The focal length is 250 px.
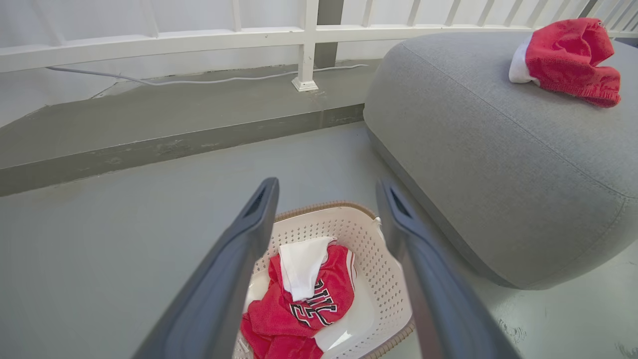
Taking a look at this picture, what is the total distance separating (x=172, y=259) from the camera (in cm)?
47.3

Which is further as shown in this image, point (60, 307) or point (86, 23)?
point (86, 23)

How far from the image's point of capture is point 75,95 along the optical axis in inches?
25.85

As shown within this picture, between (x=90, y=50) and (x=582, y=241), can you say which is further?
(x=90, y=50)

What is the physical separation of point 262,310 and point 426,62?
1.780 ft

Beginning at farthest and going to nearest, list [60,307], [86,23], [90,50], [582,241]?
[86,23], [90,50], [60,307], [582,241]

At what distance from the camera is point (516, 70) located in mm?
376

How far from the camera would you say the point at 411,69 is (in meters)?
0.490

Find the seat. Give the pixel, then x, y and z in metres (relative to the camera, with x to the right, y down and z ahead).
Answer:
(498, 174), at (0.278, 0.006, 0.367)

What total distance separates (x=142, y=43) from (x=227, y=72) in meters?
0.326

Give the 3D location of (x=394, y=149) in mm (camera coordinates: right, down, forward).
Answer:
(179, -50, 572)

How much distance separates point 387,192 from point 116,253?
58.4 cm

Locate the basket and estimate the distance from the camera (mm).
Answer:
[359,229], 453 mm

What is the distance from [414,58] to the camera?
0.492 m

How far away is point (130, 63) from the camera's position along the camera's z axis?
741mm

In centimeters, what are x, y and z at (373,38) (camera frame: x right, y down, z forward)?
(18.2, -43.3, 78.8)

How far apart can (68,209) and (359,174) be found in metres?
0.687

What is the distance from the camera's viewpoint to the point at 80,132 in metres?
0.567

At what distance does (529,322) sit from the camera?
46.2 centimetres
